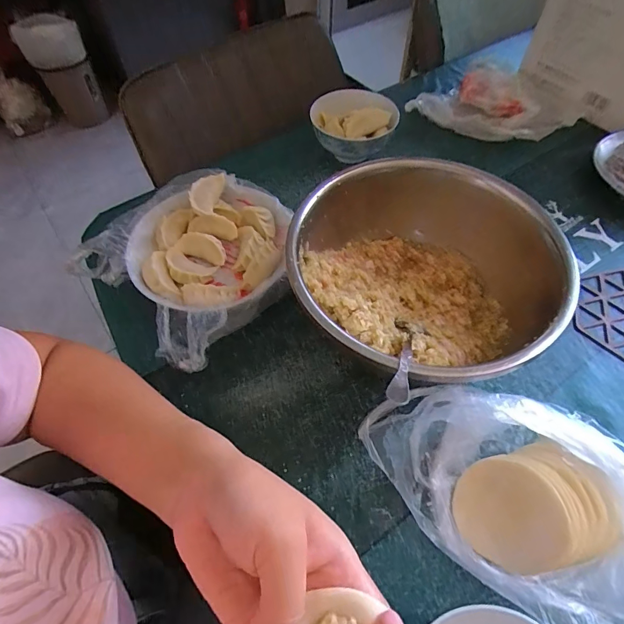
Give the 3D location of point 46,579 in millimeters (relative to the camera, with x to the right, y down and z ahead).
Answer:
(-145, 146, 215)

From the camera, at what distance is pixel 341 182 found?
1.428ft

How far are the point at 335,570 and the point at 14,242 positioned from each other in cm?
174.2

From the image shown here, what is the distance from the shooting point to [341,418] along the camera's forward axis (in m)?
0.389

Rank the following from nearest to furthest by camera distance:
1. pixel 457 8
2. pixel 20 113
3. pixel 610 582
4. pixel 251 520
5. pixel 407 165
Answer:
1. pixel 251 520
2. pixel 610 582
3. pixel 407 165
4. pixel 457 8
5. pixel 20 113

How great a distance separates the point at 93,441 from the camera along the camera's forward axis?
10.26 inches

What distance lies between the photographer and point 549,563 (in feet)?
0.955

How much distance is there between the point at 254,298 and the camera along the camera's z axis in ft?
1.384

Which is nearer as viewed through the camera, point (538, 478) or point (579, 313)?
point (538, 478)

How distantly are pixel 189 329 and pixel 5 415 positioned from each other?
16.0 centimetres

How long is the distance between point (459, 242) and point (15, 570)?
48.2 cm

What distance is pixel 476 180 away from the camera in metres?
0.428

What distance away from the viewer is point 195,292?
0.428 meters

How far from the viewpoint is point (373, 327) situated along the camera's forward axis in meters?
0.350

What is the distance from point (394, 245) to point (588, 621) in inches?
14.81

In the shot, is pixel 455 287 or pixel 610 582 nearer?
pixel 610 582

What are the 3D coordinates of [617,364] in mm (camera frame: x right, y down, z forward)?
(326, 56, 420)

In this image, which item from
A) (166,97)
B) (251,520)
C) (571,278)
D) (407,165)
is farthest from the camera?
(166,97)

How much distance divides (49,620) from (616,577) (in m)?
0.363

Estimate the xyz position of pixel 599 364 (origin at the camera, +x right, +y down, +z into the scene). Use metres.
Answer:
(0.307, 0.057, 0.421)

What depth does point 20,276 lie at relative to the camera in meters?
1.450

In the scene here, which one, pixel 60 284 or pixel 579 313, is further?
pixel 60 284

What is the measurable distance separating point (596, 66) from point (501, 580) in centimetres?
75.9
